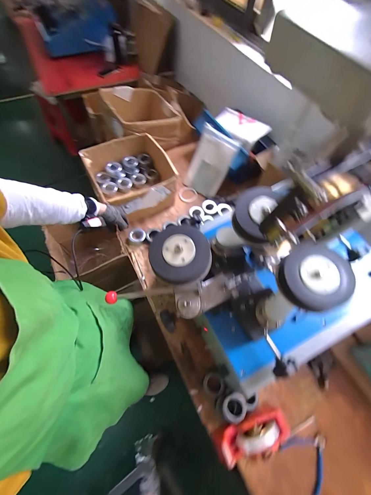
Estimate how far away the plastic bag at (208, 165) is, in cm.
100.5
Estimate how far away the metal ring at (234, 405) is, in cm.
62.2
